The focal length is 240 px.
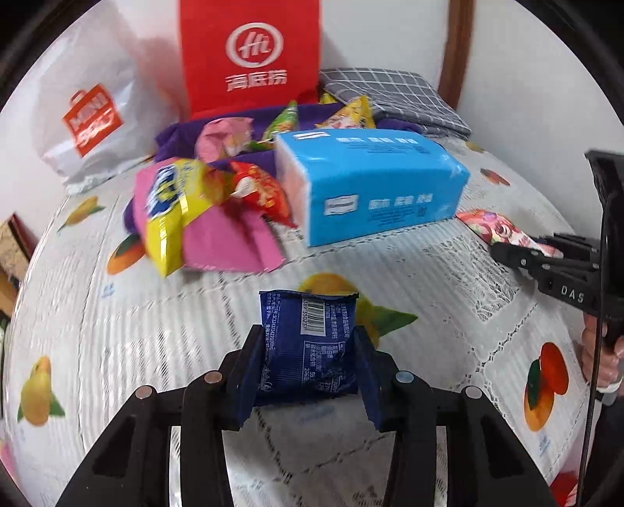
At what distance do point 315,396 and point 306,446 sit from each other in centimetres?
2.6

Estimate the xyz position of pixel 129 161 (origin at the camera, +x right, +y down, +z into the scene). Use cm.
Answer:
(-28.3, -17.3, 27.4)

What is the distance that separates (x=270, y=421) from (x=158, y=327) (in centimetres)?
8.8

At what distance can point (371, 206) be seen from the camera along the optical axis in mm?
158

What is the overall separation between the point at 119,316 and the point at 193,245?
7.9cm

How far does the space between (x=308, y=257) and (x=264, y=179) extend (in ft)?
0.22

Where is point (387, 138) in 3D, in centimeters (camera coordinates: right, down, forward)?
(6.7, -11.0, 17.0)

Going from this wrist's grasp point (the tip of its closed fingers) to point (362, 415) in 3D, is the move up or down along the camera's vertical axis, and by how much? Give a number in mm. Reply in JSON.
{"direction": "down", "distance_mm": 35}

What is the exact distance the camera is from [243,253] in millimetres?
143

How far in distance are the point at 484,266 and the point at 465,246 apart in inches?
0.98

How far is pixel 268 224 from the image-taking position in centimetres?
18.3

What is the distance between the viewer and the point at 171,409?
6.0 cm

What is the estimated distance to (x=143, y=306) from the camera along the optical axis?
133mm

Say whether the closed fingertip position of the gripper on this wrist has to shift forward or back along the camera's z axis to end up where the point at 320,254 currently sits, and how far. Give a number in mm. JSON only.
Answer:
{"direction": "forward", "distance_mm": 36}

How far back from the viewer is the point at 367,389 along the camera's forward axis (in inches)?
3.19

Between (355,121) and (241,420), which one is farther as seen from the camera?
(355,121)

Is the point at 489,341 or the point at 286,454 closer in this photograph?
the point at 286,454

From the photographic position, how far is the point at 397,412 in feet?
0.20

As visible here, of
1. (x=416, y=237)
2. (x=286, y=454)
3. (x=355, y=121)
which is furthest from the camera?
(x=355, y=121)

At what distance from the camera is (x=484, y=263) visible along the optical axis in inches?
6.50

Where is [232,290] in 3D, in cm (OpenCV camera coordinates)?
(-4.7, 1.3, 14.6)

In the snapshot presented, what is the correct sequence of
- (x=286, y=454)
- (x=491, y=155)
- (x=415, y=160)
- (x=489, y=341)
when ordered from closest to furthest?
1. (x=286, y=454)
2. (x=489, y=341)
3. (x=415, y=160)
4. (x=491, y=155)

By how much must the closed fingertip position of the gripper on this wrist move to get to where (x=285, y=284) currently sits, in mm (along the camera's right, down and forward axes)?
(-13, -26, 19)

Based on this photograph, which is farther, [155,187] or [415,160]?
[415,160]

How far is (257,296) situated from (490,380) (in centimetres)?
15.7

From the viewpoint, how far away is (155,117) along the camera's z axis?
0.833 feet

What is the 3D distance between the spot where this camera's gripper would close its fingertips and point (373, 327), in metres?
0.04
